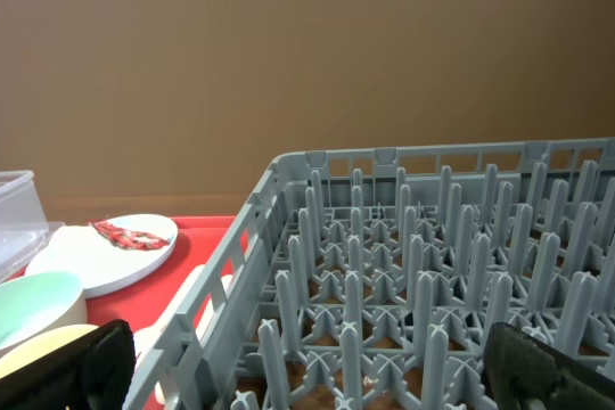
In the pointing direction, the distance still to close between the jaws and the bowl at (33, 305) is 23 centimetres.
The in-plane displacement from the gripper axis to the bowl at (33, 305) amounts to 29 centimetres to the left and 19 centimetres down.
